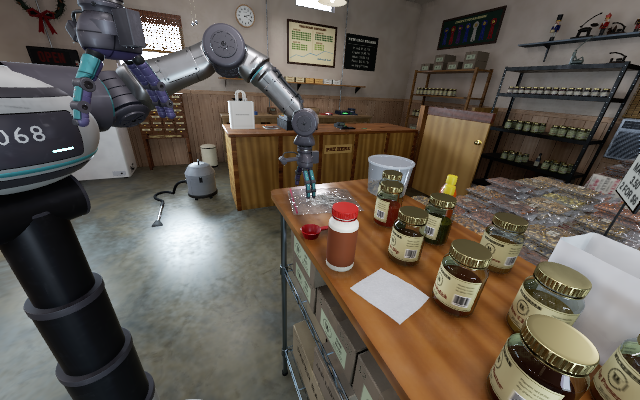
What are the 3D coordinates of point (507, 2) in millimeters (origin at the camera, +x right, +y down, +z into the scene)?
(2848, -3000, 3748)

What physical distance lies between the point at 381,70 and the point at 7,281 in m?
6.051

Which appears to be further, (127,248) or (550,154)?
(550,154)

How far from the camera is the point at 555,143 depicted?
344.5 cm

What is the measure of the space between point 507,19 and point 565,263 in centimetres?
506.9

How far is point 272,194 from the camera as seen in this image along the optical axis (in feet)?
2.898

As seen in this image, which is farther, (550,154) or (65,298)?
(550,154)

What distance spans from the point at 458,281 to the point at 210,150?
4447 mm

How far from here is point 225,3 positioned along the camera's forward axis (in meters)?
3.789

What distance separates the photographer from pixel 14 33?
306.4 centimetres

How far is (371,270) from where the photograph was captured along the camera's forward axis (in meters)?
0.539

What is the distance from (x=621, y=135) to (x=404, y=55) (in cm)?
387.6

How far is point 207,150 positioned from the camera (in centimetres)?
418.7

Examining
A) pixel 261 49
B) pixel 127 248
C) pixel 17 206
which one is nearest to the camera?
pixel 17 206

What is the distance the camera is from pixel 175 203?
302.4 cm

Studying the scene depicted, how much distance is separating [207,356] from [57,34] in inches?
172.17

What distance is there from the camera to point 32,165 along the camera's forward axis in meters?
0.335

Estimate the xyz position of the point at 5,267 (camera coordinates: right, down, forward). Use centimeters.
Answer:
(-242.1, 52.0, 189.9)

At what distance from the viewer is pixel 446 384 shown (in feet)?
1.100

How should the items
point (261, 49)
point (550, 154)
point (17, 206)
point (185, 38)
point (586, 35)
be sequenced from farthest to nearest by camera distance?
point (261, 49)
point (185, 38)
point (550, 154)
point (586, 35)
point (17, 206)

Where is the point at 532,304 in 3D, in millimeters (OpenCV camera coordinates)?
(327, 161, 379)

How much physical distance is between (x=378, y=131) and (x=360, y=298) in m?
3.105
